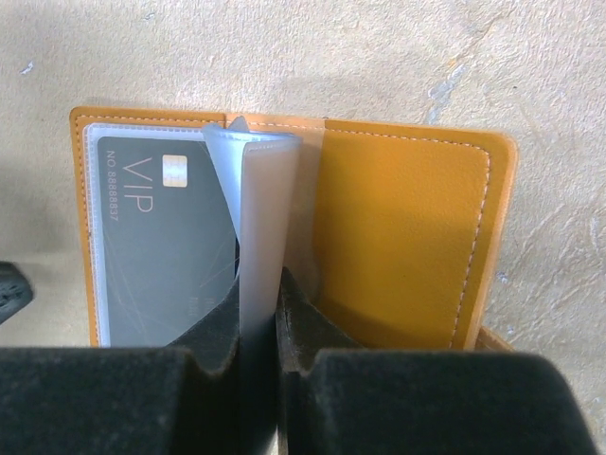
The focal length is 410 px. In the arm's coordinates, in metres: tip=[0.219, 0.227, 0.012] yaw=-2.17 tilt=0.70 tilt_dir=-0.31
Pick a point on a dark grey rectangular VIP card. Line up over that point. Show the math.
Dark grey rectangular VIP card: at (166, 279)
Where the gripper would land: (269, 270)
Offset right in the picture ≈ -0.036 m
Offset up in the picture ≈ -0.002 m
Picture right, in the arm's axes = (cos(yaw), sin(yaw)) = (cos(-2.17), sin(-2.17)) = (-0.564, -0.826)
Picture up, in the arm's axes = (-sin(yaw), cos(yaw)) = (0.826, -0.564)
Move = offset right × picture right + offset up × picture up = -0.036 × (-0.564, -0.826) + (-0.002) × (0.826, -0.564) = (0.019, 0.031) m
Goal = tip + move = (0.219, 0.227) + (0.019, 0.031) = (0.238, 0.258) m
Length of the move = √(0.019² + 0.031²) = 0.036 m
Lined up before the move (within 0.02 m)? 0.036 ≥ 0.02, so no
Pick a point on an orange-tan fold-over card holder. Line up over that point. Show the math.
Orange-tan fold-over card holder: at (402, 194)
Where the gripper would land: (269, 270)
Offset right in the picture ≈ 0.043 m
Offset up in the picture ≈ 0.036 m
Picture right, in the arm's axes = (cos(yaw), sin(yaw)) = (cos(-2.17), sin(-2.17)) = (-0.564, -0.826)
Picture up, in the arm's axes = (-sin(yaw), cos(yaw)) = (0.826, -0.564)
Move = offset right × picture right + offset up × picture up = 0.043 × (-0.564, -0.826) + 0.036 × (0.826, -0.564) = (0.005, -0.056) m
Goal = tip + move = (0.219, 0.227) + (0.005, -0.056) = (0.224, 0.171) m
Length of the move = √(0.005² + (-0.056)²) = 0.056 m
Lined up before the move (within 0.02 m)? 0.056 ≥ 0.02, so no
